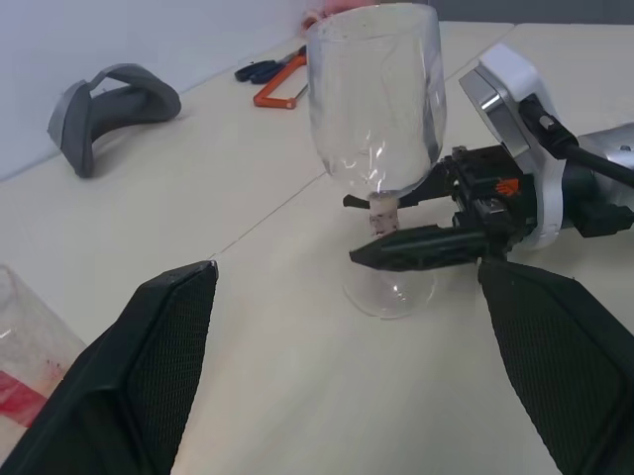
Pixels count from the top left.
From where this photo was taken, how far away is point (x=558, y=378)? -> 0.070 metres
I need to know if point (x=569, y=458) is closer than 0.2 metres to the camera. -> Yes
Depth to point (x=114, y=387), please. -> 0.056 metres
